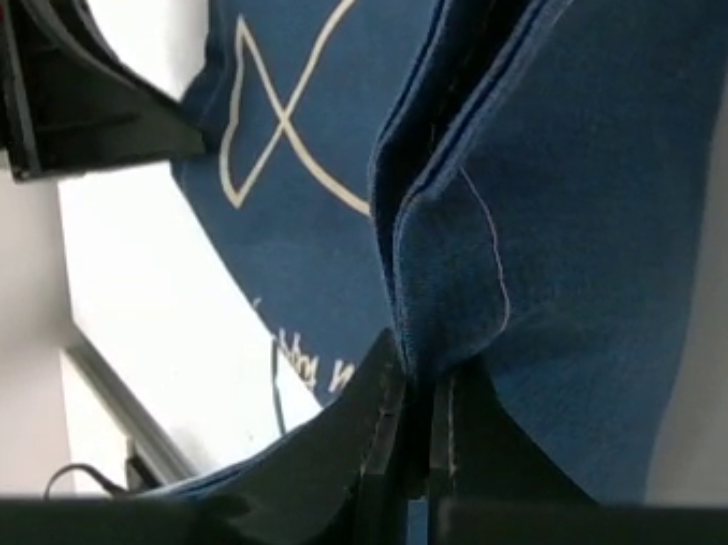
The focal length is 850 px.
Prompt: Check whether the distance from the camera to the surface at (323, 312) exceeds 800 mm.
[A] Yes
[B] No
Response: B

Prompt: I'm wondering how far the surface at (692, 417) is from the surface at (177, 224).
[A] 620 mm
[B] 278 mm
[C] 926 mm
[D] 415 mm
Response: D

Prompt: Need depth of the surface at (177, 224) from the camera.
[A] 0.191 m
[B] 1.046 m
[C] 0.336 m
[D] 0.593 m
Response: D

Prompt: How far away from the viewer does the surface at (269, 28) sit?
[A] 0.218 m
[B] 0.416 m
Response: B

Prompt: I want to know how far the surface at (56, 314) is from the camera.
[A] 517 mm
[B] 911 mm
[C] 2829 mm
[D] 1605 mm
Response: B

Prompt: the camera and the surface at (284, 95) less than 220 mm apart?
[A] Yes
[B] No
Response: B

